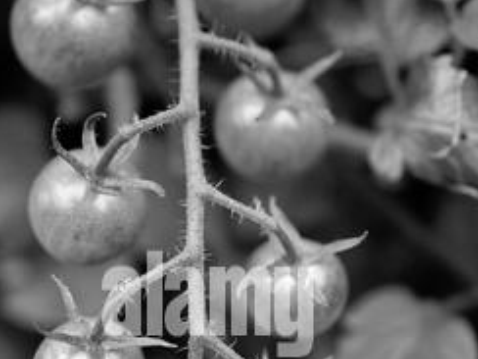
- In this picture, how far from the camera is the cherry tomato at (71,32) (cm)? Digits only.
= 34.9
